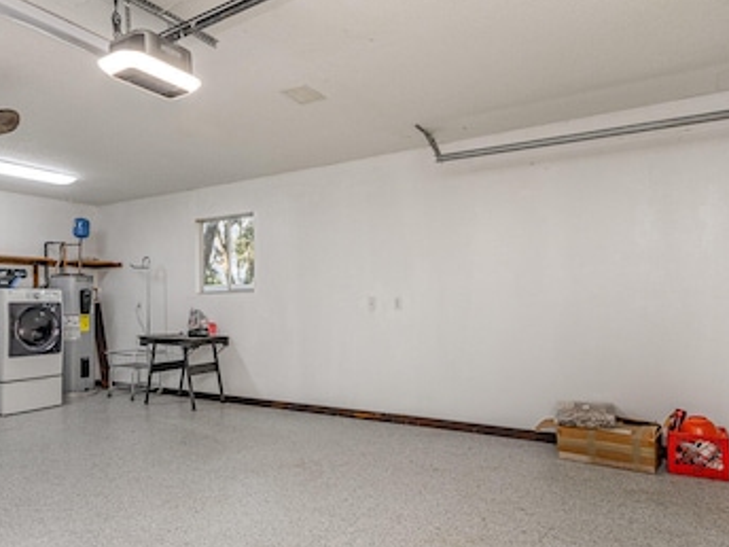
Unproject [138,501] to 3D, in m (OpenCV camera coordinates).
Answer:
(-1.39, 1.39, 3.11)

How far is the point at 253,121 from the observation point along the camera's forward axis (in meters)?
4.56

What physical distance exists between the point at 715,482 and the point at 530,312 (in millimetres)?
1760

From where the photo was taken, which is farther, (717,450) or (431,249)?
(431,249)

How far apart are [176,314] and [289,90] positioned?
418cm

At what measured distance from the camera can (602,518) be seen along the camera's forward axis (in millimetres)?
3085

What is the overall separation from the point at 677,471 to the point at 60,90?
5.05 m

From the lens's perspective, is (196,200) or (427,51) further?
(196,200)

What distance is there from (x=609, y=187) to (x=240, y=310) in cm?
414

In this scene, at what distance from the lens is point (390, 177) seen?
572cm

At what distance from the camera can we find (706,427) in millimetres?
4033

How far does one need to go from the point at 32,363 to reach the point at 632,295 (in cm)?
607

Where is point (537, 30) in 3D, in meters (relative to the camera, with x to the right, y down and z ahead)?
(0.94, -1.36, 3.29)

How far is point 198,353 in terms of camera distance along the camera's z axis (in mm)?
6770

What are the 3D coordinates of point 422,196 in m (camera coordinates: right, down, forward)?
(0.53, -0.75, 5.53)

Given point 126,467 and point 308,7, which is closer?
point 308,7

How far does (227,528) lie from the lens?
2.76 metres

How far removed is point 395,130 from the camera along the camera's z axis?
197 inches

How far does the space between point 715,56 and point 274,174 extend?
4.22 m

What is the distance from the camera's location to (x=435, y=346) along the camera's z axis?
17.6 ft

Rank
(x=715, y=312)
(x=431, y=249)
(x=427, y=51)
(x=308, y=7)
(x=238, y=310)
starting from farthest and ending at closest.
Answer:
1. (x=238, y=310)
2. (x=431, y=249)
3. (x=715, y=312)
4. (x=427, y=51)
5. (x=308, y=7)

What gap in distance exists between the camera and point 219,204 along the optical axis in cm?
685

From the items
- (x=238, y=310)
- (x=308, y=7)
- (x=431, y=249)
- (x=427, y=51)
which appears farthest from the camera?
(x=238, y=310)
